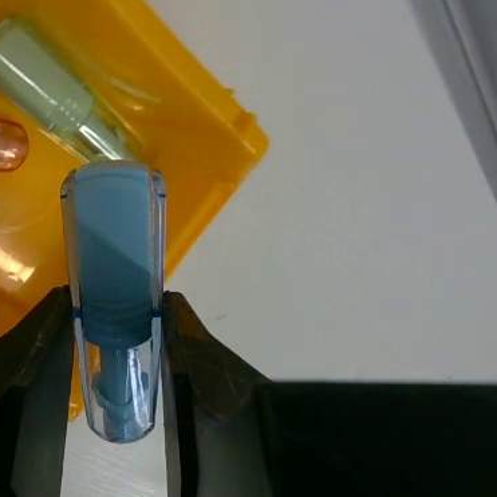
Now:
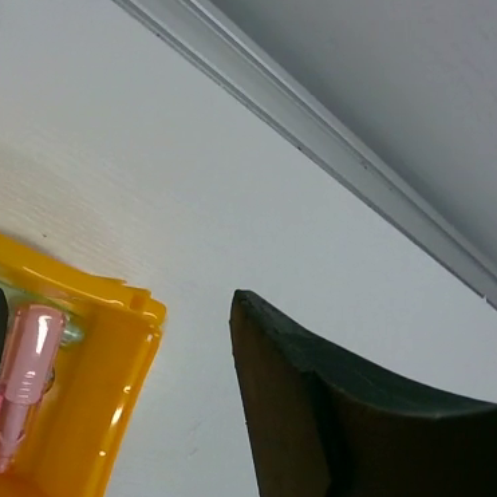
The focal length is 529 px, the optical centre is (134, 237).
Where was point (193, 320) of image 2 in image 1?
[255, 199]
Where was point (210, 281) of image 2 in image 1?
[287, 161]
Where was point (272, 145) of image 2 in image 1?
[403, 22]
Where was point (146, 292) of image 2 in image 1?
[252, 117]
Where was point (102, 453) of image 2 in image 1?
hidden
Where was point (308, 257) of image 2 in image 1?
[392, 172]
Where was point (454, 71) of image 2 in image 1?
out of view
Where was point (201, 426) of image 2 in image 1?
[226, 320]
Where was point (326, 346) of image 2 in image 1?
on the gripper
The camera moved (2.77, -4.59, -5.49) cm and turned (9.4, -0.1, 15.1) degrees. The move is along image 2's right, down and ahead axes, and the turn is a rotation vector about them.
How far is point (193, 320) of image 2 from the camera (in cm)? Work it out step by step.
Match in image 1: (255, 199)
Lens distortion: small
Without the rotation = (255, 199) rotated by (-9.4, 0.1, -15.1) degrees = (253, 255)
Disparity in y = 255 − 320 = -65 px
Pixels from centre = 255 − 237 = 18 px
Depth = (focal length × move down − pixels from centre × move ahead) / disparity = (529 × (-4.59) − 18 × (-5.49)) / (-65) = (-2428.11 − (-98.82)) / (-65) = -2329.29 / (-65) = 35.8 cm
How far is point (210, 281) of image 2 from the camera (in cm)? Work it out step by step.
Match in image 1: (287, 161)
Lens distortion: small
Without the rotation = (287, 161) rotated by (-9.4, 0.1, -15.1) degrees = (272, 211)
Disparity in y = 211 − 281 = -70 px
Pixels from centre = 211 − 237 = -26 px
Depth = (focal length × move down − pixels from centre × move ahead) / disparity = (529 × (-4.59) − (-26) × (-5.49)) / (-70) = (-2428.11 − 142.74) / (-70) = -2570.85 / (-70) = 36.7 cm
